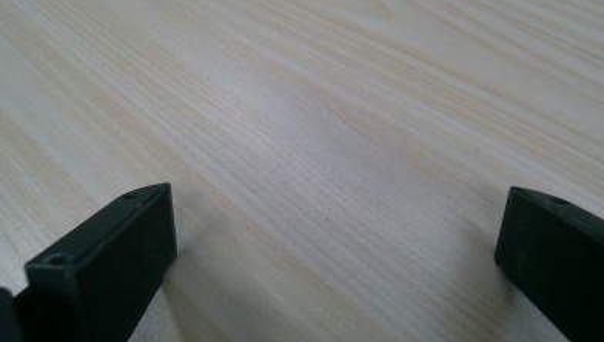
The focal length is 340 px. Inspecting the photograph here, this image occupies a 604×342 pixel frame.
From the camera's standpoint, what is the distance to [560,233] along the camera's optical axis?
0.066 m

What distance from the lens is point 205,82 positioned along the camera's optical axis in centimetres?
12.6

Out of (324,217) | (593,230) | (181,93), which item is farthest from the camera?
(181,93)

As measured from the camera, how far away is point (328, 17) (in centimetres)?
14.2

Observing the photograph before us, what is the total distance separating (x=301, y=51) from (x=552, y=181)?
0.099 meters

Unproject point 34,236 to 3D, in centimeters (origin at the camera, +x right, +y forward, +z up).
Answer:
(-8.0, 9.9, -2.0)

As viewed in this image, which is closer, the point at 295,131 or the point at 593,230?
the point at 593,230

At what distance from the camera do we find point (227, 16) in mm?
143

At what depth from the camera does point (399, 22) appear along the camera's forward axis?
141 mm

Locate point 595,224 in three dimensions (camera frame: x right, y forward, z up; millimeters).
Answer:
(56, 64, -10)

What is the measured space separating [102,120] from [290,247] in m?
0.081

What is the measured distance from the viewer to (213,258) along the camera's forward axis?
0.096m

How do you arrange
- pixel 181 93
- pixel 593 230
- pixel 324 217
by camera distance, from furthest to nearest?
pixel 181 93 → pixel 324 217 → pixel 593 230

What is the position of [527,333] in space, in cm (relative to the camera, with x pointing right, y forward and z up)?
(5.9, 8.6, -4.2)

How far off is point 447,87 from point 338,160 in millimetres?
53

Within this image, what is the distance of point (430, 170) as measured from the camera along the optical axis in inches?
4.28

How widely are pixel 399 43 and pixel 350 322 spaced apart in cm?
10.6

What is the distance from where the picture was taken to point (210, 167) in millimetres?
109

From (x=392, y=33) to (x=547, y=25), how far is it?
0.067 metres

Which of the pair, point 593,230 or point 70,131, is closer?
point 593,230

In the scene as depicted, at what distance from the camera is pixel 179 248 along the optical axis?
9.7cm

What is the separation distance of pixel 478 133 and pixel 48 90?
0.157 meters
